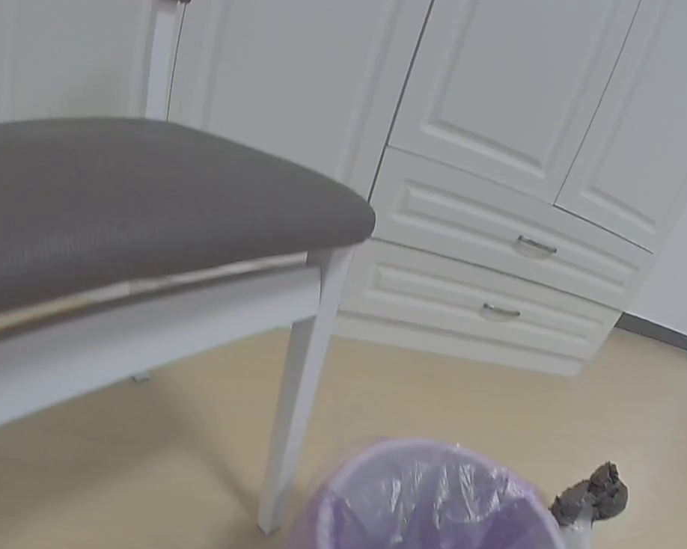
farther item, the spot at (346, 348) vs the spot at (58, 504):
the spot at (346, 348)
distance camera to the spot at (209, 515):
439 mm
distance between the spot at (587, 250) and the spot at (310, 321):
839 mm
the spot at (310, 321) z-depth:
310 mm
